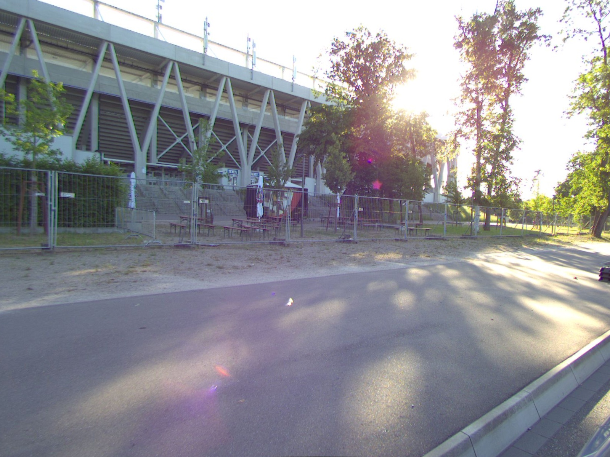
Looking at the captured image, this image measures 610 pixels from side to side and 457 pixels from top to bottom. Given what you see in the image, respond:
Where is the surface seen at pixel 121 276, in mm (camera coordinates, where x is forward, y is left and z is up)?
(6990, 3307, -831)

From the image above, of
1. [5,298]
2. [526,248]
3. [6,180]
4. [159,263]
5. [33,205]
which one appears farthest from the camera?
[526,248]

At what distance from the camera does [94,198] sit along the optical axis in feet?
50.6

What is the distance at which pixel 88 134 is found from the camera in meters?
61.4

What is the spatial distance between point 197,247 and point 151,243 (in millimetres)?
1905

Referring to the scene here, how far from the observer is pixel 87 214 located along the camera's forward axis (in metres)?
15.3

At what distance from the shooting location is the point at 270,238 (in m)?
15.9

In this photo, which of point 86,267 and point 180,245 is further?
point 180,245

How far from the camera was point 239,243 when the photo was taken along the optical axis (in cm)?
1393

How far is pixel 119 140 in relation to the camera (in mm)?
64448

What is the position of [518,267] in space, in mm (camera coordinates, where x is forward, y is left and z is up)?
(10434, -6015, -1070)

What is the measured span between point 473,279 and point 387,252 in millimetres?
4550

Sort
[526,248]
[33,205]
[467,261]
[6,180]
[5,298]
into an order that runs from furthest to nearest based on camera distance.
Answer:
[526,248] > [6,180] > [33,205] > [467,261] > [5,298]

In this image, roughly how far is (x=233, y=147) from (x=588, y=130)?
56.4 m

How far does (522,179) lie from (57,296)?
31895 millimetres

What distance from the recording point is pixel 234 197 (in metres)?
53.8

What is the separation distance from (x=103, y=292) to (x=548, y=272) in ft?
33.6

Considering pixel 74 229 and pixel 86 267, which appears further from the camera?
pixel 74 229

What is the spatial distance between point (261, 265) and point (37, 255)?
17.1ft

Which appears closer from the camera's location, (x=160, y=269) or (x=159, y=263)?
(x=160, y=269)

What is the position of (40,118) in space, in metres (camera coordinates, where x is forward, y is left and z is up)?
(12.71, 8.62, 3.47)

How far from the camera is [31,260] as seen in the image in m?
8.30

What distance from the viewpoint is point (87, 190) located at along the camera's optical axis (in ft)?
50.1
